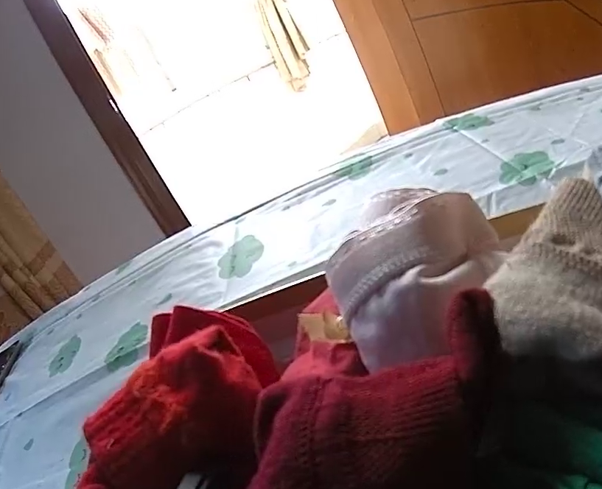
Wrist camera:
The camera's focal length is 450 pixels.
How far is the surface at (388, 442) from where the picture was taken? In cm, please. Tell me briefly.
The depth is 7.8 centimetres.
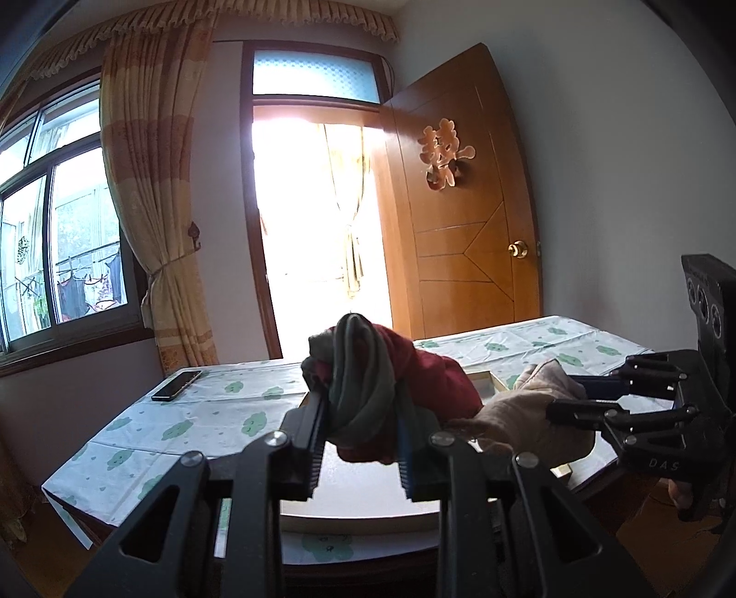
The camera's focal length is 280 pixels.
How far is the surface at (172, 121) from where the picture was taken? In cm, please. Tell me briefly.
The depth is 76.0 centimetres.
